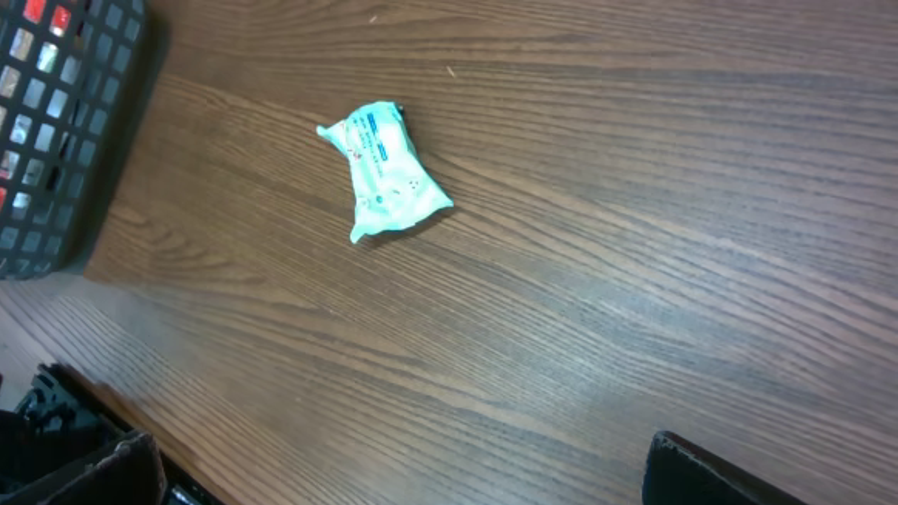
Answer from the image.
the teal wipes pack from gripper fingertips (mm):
321
